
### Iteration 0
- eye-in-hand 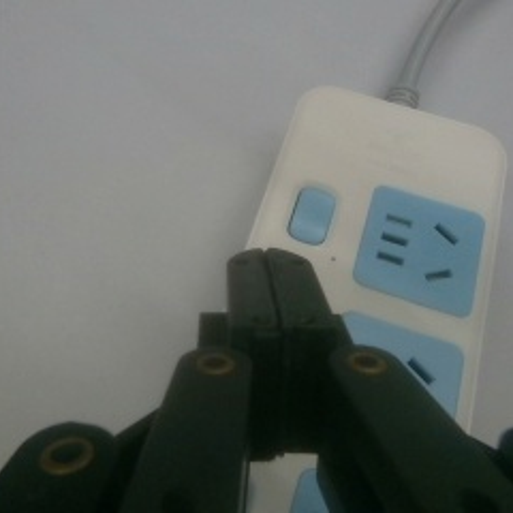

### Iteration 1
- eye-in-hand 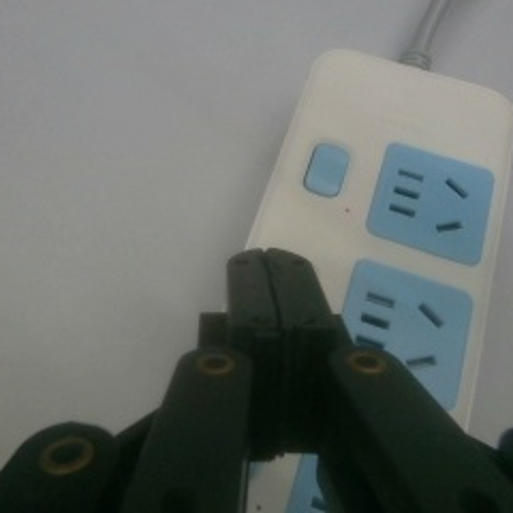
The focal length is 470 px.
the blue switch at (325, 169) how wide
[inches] 0.4
